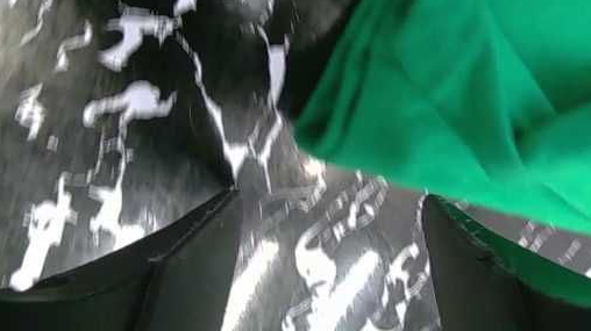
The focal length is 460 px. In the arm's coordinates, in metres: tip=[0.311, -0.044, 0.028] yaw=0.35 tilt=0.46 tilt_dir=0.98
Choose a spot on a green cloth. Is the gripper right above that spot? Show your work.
Green cloth: at (518, 69)
Going straight down, the gripper lands at: (313, 175)
Gap right in the picture: about 0.072 m
Gap up in the picture: about 0.036 m
Picture right, in the arm's axes = (cos(yaw), sin(yaw)) = (cos(0.35), sin(0.35)) = (0.939, 0.343)
Picture up, in the arm's axes = (-sin(yaw), cos(yaw)) = (-0.343, 0.939)
Move = gap right * picture right + gap up * picture up = 0.072 * (0.939, 0.343) + 0.036 * (-0.343, 0.939) = (0.055, 0.058) m
Target = tip + move = (0.311, -0.044) + (0.055, 0.058) = (0.366, 0.014) m
Length of the move = sqrt(0.055^2 + 0.058^2) = 0.080 m
Lined up (within 0.02 m)? 0.080 >= 0.02, so no
